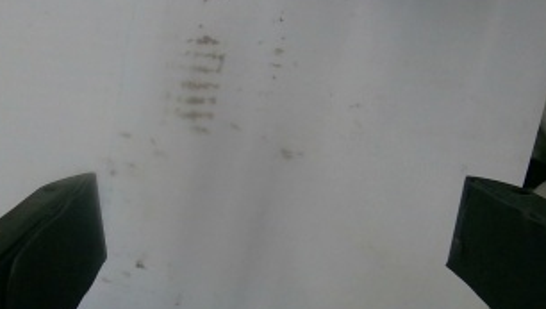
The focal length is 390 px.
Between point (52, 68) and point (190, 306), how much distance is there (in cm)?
21.7

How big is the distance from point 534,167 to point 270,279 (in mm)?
370

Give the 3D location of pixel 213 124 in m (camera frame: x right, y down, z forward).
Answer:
(-0.045, -0.022, 0.288)

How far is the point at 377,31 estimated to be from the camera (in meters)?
0.283

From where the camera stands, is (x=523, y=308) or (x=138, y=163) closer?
(x=523, y=308)

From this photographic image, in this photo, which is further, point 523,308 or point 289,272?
point 289,272

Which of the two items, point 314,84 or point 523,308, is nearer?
point 523,308

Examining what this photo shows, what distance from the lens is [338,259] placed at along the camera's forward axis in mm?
283

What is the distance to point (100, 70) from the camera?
0.293m

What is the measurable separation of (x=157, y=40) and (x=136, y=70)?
0.093ft

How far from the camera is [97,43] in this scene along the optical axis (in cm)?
29.4

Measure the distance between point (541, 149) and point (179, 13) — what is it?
1.339 feet

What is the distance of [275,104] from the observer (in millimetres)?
286

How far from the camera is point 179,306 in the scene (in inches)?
11.38

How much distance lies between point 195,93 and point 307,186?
108 millimetres

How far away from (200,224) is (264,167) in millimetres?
65

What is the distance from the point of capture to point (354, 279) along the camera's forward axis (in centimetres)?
28.2

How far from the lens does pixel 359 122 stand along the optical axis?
0.283m

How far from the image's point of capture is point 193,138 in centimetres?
28.9

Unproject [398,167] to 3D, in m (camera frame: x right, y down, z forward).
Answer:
(0.088, 0.009, 0.281)

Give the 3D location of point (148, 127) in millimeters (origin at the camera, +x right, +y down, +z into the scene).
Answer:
(-96, -20, 291)
